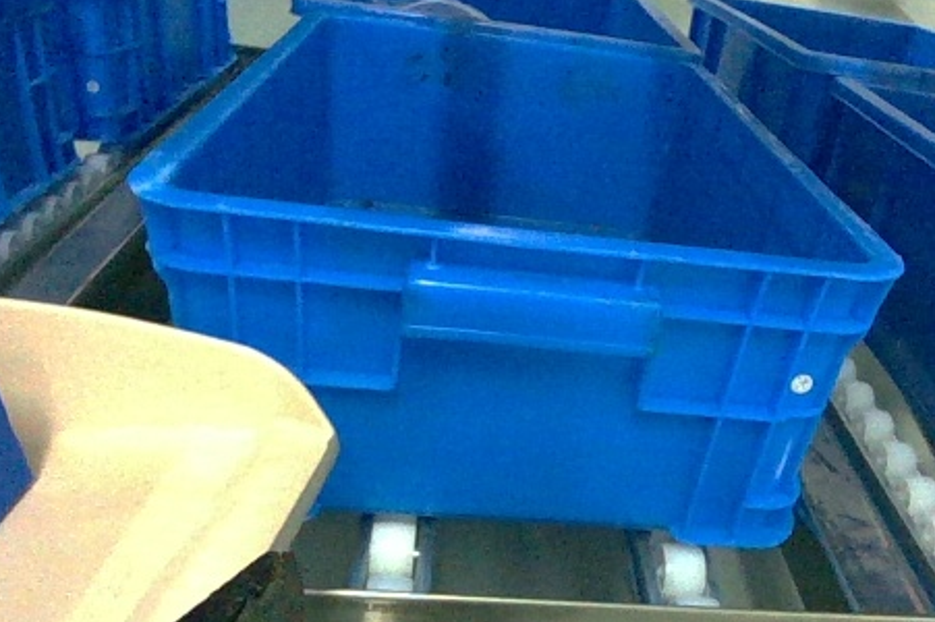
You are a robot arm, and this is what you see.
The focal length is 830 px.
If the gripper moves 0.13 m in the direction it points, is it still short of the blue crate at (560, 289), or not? Yep.
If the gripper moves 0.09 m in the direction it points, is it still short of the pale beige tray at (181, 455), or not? Yep.
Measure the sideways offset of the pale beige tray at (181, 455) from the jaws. Close to 138 mm left.
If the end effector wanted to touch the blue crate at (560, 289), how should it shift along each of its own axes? It's 9 mm left, 68 mm down and 229 mm forward in the gripper's frame.
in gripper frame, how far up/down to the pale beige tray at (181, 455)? It's 96 mm down.
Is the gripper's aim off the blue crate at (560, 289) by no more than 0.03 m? Nope.
